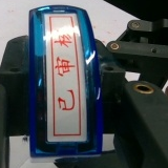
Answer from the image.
So how far away from us is the blue stamp at (64, 81) in this picture?
8.1 cm
depth from camera for the spot at (135, 89)
8.3 cm
Range to the spot at (135, 1)?
60.6 cm
Find the depth of the spot at (6, 68).
8.1 cm
I want to know how far the spot at (81, 56) is from the camera.
8.5 cm
What distance separates the spot at (6, 68) from the blue stamp at (64, 81)?
2.2 cm
I'd like the distance from the camera to the spot at (157, 4).
59.6 cm
